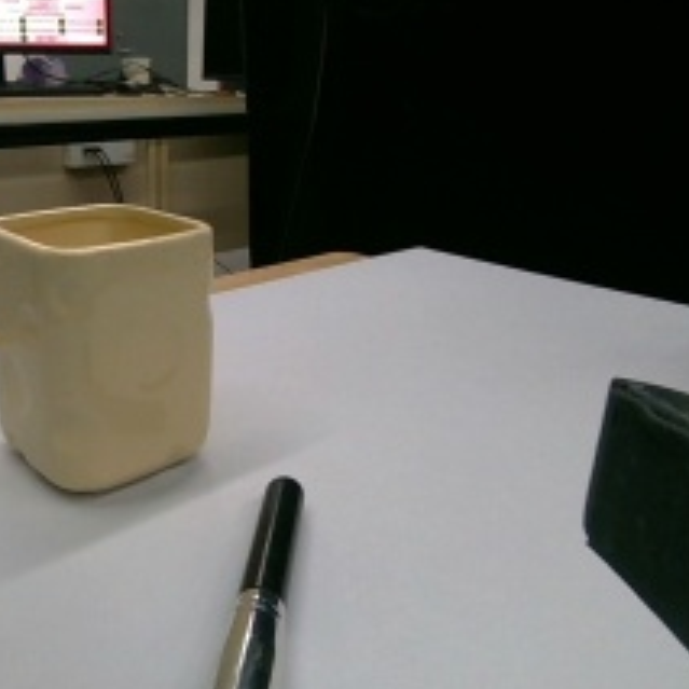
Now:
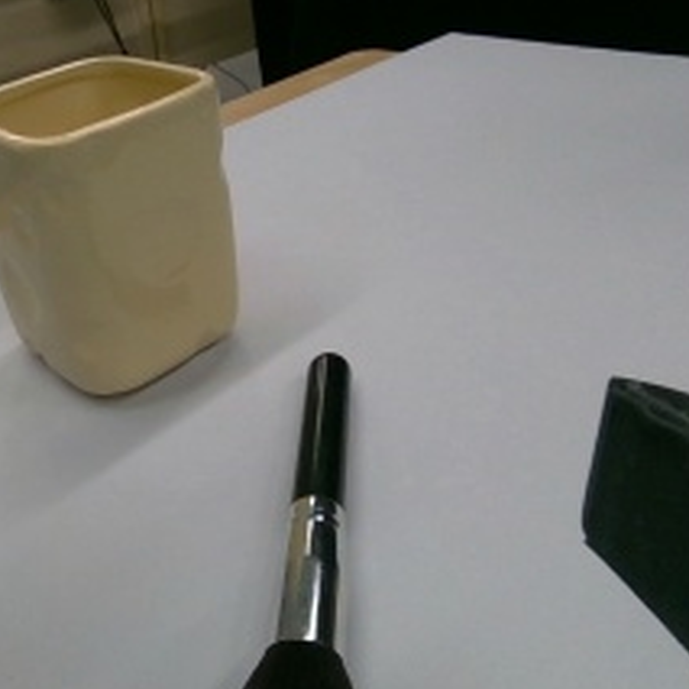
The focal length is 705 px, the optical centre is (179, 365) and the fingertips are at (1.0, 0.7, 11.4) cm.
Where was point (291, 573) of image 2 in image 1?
[229, 652]
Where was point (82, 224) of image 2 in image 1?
[83, 325]
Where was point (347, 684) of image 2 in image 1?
out of view
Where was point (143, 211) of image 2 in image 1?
[137, 325]
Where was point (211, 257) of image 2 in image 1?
[189, 379]
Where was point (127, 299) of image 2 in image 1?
[111, 401]
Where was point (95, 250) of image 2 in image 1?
[90, 351]
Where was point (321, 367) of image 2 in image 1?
[278, 487]
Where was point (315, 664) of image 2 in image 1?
out of view
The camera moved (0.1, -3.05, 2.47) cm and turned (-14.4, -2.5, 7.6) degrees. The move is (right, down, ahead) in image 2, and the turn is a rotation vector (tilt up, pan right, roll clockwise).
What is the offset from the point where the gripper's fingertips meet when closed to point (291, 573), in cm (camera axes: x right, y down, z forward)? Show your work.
Same point in image 1: (229, 652)
Lens distortion: small
Without the rotation = (229, 652) rotated by (14.4, 2.5, -7.6) degrees = (280, 452)
Parallax in y = 452 - 573 = -121 px
Pixels from centre = 452 - 365 = 87 px
Depth = (focal length * move down - pixels from centre * move ahead) / parallax = (705 * (-3.05) - 87 * 2.47) / (-121) = (-2150.25 - 214.89) / (-121) = -2365.14 / (-121) = 19.5 cm
Right of the camera = (x - centre x) * depth / focal length = (291 - 179) * 19.5 / 705 = 3.1 cm
Down from the camera = (y - centre y) * depth / focal length = (573 - 365) * 19.5 / 705 = 5.8 cm
From the fingertips = (right, down, depth) - fingertips = (3.1, 5.8, 19.5) - (1.0, 0.7, 11.4) = (2.1, 5.1, 8.1) cm
Between the fingers? no
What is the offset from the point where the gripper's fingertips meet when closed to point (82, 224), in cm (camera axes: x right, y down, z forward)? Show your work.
Same point in image 1: (83, 325)
Lens distortion: small
Without the rotation = (83, 325) rotated by (14.4, 2.5, -7.6) degrees = (94, 154)
Parallax in y = 154 - 224 = -70 px
Pixels from centre = 154 - 365 = -211 px
Depth = (focal length * move down - pixels from centre * move ahead) / parallax = (705 * (-3.05) - (-211) * 2.47) / (-70) = (-2150.25 - (-521.17)) / (-70) = -1629.08 / (-70) = 23.3 cm
Right of the camera = (x - centre x) * depth / focal length = (82 - 179) * 23.3 / 705 = -3.2 cm
Down from the camera = (y - centre y) * depth / focal length = (224 - 365) * 23.3 / 705 = -4.7 cm
From the fingertips = (right, down, depth) - fingertips = (-3.2, -4.7, 23.3) - (1.0, 0.7, 11.4) = (-4.2, -5.4, 11.9) cm
Between the fingers? no
